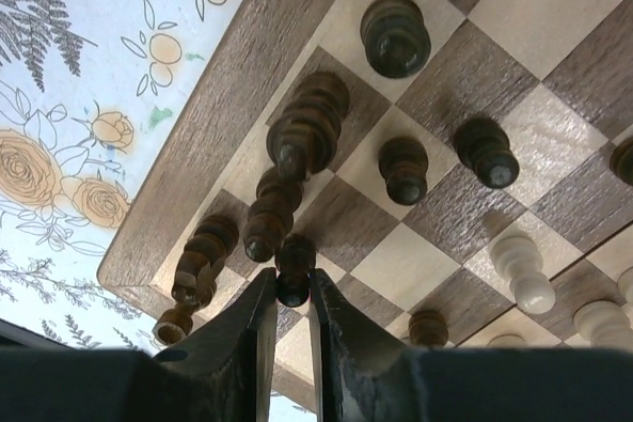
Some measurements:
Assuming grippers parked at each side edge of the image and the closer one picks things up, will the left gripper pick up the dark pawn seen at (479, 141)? No.
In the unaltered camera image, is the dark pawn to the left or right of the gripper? Right.
